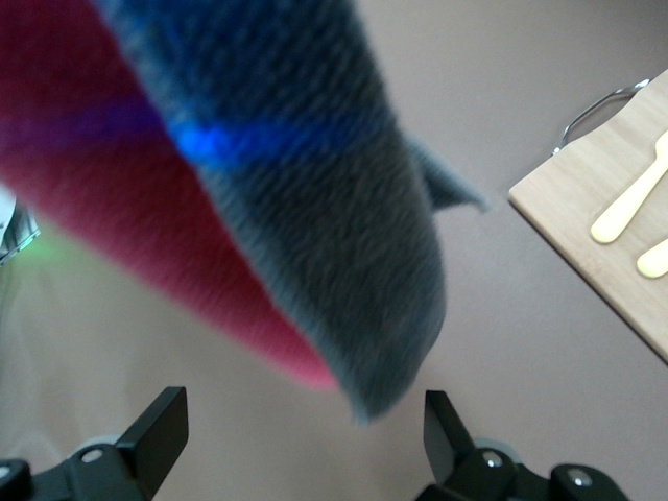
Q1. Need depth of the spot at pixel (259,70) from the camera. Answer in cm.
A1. 8.3

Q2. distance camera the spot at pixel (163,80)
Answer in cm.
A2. 8.0

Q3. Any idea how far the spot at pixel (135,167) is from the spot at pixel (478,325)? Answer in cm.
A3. 36.7

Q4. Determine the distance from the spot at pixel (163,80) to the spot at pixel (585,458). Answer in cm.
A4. 42.6

